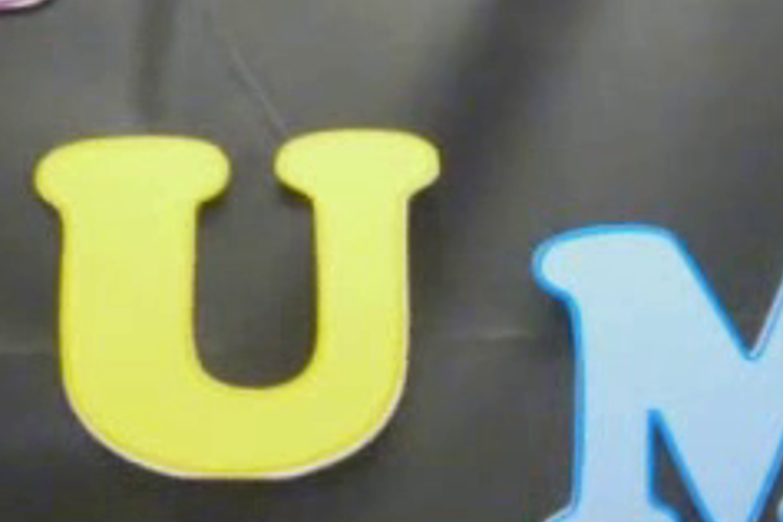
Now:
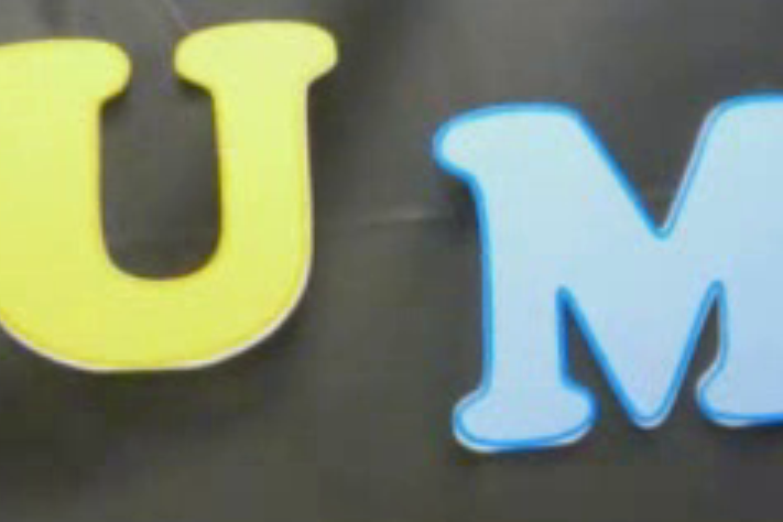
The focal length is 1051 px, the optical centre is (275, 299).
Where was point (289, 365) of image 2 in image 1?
[377, 477]
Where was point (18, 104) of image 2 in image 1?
[111, 200]
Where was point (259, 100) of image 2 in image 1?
[360, 211]
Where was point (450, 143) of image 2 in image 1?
[549, 263]
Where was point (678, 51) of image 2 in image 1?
[771, 174]
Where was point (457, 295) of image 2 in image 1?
[549, 414]
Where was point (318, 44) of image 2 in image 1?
[421, 156]
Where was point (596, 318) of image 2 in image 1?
[684, 440]
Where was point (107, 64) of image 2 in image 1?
[205, 165]
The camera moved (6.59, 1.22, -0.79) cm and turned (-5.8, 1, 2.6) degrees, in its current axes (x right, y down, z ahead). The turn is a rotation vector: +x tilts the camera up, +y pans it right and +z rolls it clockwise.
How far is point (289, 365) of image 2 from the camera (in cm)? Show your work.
Same point in image 1: (377, 477)
Lens distortion: too large to triangulate
Depth by eye ≈ 89.5 cm
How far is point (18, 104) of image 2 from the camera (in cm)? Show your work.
Same point in image 1: (111, 200)
Lens distortion: too large to triangulate
Depth by eye ≈ 93.3 cm
